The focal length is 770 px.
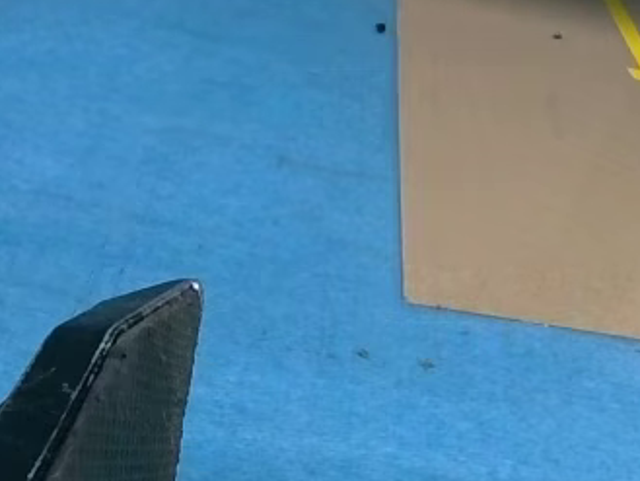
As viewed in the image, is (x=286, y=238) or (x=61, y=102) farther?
(x=61, y=102)

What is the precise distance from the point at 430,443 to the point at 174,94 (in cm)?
15.1

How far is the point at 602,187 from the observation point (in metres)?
0.266

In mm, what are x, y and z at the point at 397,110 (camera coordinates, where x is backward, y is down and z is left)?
(-282, -48, -29)

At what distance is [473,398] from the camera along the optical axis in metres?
0.180

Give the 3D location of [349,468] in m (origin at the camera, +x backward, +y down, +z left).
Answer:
(-0.159, 0.047, -0.006)

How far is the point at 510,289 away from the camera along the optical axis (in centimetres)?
21.3

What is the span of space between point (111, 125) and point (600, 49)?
249 millimetres

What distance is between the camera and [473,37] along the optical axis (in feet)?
1.150

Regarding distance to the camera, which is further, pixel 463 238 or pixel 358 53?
pixel 358 53

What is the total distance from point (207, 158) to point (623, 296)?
5.16 inches

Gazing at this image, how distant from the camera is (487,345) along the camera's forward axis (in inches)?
7.66

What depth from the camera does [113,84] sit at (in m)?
0.258

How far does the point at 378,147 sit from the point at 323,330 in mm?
91

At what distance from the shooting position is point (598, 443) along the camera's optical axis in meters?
0.175

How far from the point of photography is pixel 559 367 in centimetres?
19.2

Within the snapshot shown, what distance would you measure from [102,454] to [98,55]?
0.733 ft

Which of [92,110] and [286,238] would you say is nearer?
[286,238]

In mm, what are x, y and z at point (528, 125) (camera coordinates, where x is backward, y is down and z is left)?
(-292, -44, -81)

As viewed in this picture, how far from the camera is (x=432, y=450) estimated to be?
0.544ft

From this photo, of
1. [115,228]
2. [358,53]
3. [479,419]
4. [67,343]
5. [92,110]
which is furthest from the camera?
[358,53]

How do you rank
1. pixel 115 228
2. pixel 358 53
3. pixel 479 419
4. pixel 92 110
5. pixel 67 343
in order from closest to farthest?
pixel 67 343
pixel 479 419
pixel 115 228
pixel 92 110
pixel 358 53

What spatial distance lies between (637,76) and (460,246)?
18.7cm
